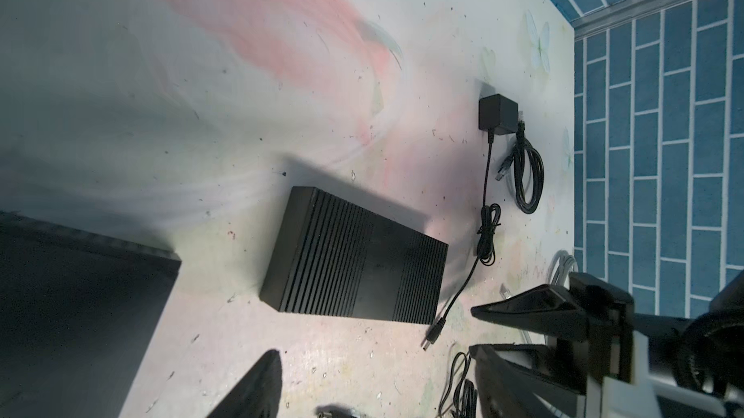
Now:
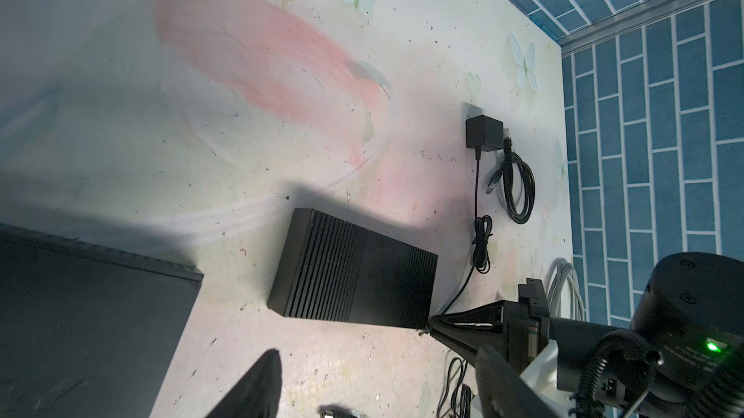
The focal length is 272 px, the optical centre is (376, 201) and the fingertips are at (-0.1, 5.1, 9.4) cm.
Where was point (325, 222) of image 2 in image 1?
[328, 203]
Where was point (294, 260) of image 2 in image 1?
[291, 246]
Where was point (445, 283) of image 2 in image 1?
[451, 275]
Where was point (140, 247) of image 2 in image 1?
[102, 225]
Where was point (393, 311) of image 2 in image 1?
[400, 305]
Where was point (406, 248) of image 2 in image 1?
[416, 236]
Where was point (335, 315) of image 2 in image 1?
[337, 309]
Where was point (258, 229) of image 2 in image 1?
[249, 209]
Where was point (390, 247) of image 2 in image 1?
[399, 235]
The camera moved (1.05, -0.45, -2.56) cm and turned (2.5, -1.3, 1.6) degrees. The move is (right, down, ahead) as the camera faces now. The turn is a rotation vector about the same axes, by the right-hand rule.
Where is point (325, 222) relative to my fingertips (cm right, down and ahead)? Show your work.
Match in image 1: (328, 203)
Lens distortion: small
Corrected for the turn = (328, 203) rotated by (-2.5, 1.3, -1.6) degrees = (335, 216)
Disparity in x = 335 - 325 = 10 px
Pixels from centre = 335 - 376 = -41 px
Depth = (focal length * move right - pixels from centre * move ahead) / disparity = (272 * 1.05 - (-41) * (-2.56)) / 10 = (285.6 - 104.96) / 10 = 180.64 / 10 = 18.1 cm
Right of the camera = (x - centre x) * depth / focal length = (325 - 376) * 18.1 / 272 = -3.4 cm
Down from the camera = (y - centre y) * depth / focal length = (222 - 201) * 18.1 / 272 = 1.4 cm
From the fingertips = (right, down, depth) - fingertips = (-3.4, 1.4, 18.1) - (-0.1, 5.1, 9.4) = (-3.3, -3.7, 8.7) cm
Is that point where the fingertips would close? no
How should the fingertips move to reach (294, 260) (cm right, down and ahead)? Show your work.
Match in image 1: (291, 246)
Lens distortion: small
Corrected for the turn = (291, 246) rotated by (-2.5, 1.3, -1.6) degrees = (299, 260)
Disparity in x = 299 - 294 = 5 px, too small to triangulate
Depth by eye: about 17.8 cm
Right of the camera: about -5.4 cm
Down from the camera: about 3.6 cm
From the fingertips = (right, down, depth) - fingertips = (-5.4, 3.6, 17.8) - (-0.1, 5.1, 9.4) = (-5.3, -1.5, 8.4) cm
Is that point where the fingertips would close? no
